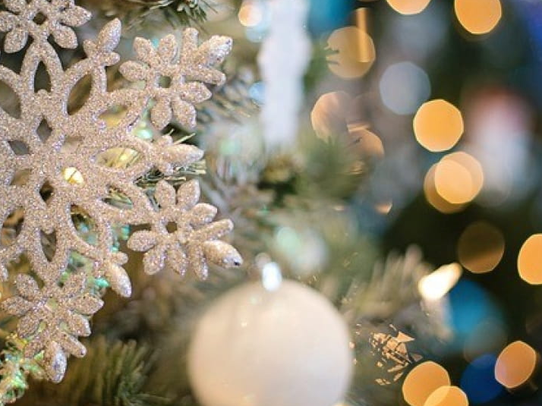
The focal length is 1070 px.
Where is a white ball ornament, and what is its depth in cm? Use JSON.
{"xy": [269, 354], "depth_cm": 36.8}
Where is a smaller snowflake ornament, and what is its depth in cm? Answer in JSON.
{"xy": [59, 165], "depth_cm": 33.7}
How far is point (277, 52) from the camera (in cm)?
44.1
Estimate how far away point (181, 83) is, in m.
0.333
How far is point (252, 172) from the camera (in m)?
0.418
